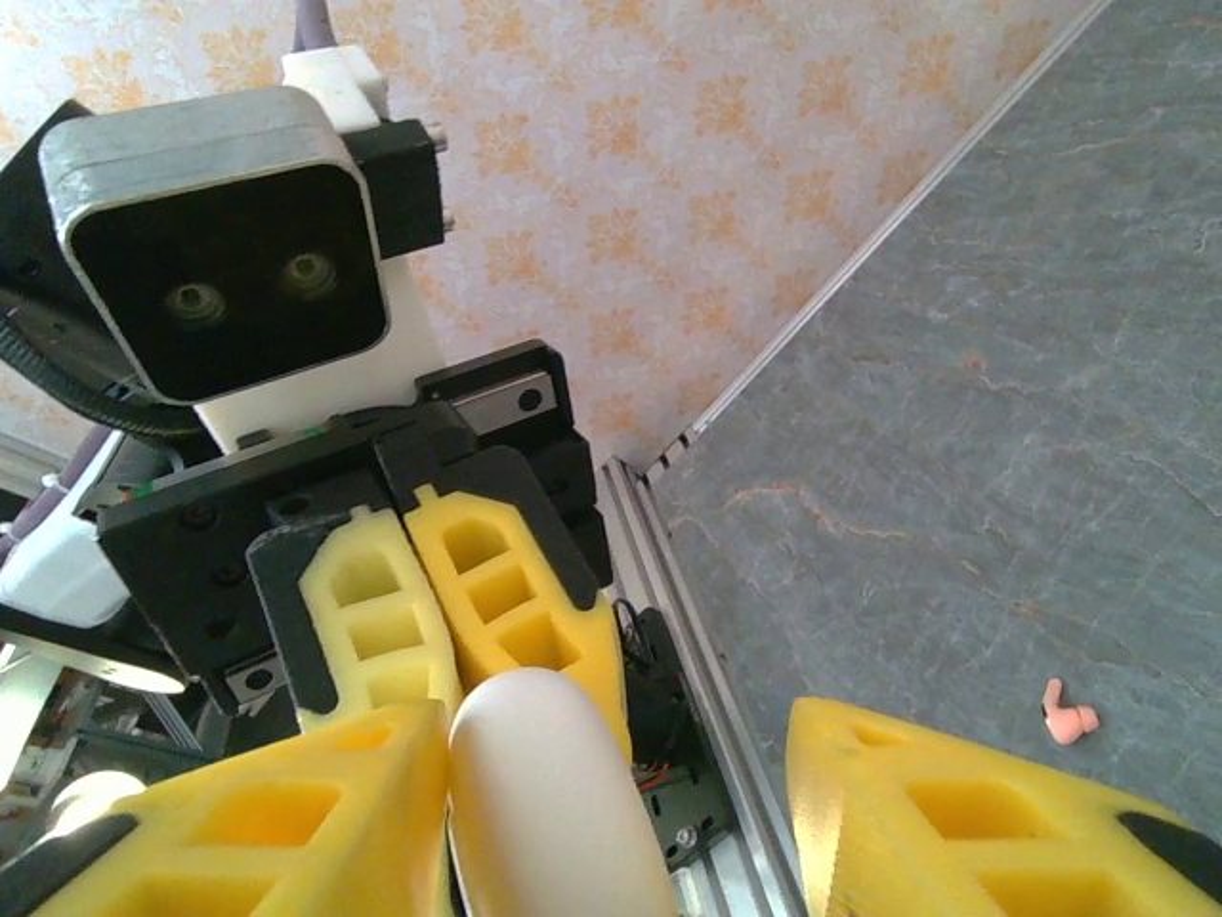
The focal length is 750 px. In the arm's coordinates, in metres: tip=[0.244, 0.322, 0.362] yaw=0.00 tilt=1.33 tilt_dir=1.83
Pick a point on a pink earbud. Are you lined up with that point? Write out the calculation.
Pink earbud: pixel (1066, 725)
Where the gripper would land if it went straight down: (621, 733)
Offset right in the picture: about -0.039 m (measured parallel to the ground, though from here the point appears right of the landing spot)
Offset up in the picture: about 0.113 m
Picture right, in the arm's axes = (cos(yaw), sin(yaw)) = (cos(0.00), sin(0.00)) = (1.000, 0.000)
Picture up, in the arm's axes = (-sin(yaw), cos(yaw)) = (0.000, 1.000)
Move = offset right * picture right + offset up * picture up = -0.039 * (1.000, 0.000) + 0.113 * (0.000, 1.000) = (-0.039, 0.113) m
Goal = tip + move = (0.244, 0.322) + (-0.039, 0.113) = (0.205, 0.435) m
Distance to move = sqrt((-0.039)^2 + 0.113^2) = 0.120 m
Lined up (within 0.02 m)? 0.120 >= 0.02, so no
